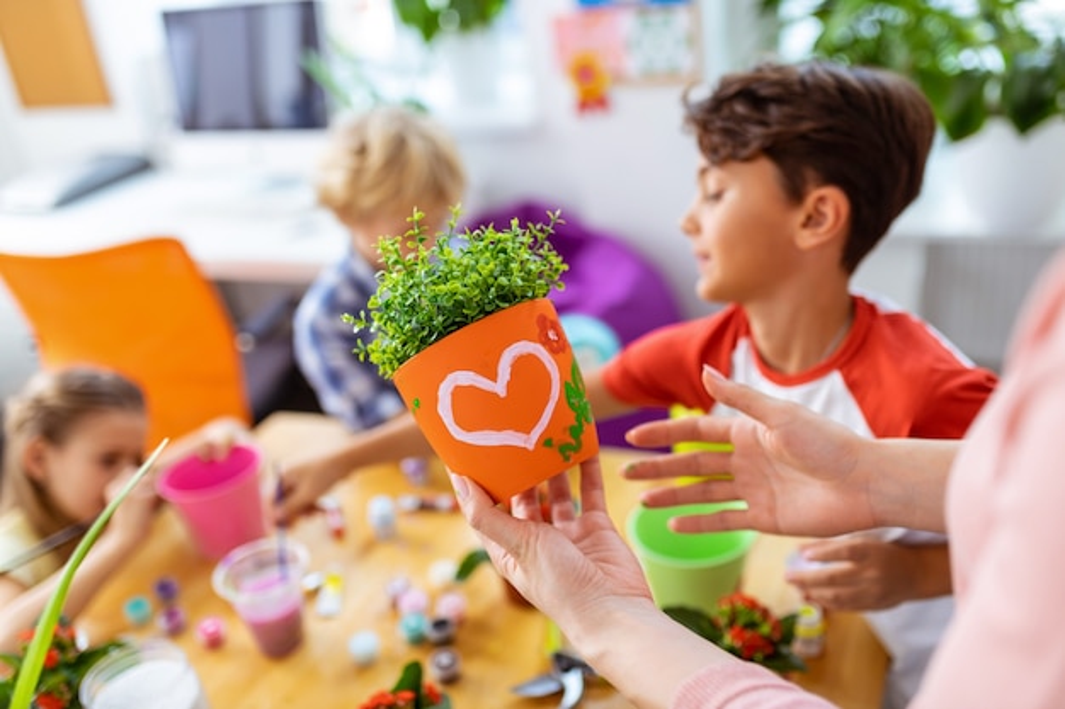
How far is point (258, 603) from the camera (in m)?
1.04
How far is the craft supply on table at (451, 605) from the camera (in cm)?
102.8
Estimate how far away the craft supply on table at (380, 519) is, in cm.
119.1
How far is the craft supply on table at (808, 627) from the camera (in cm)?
93.9
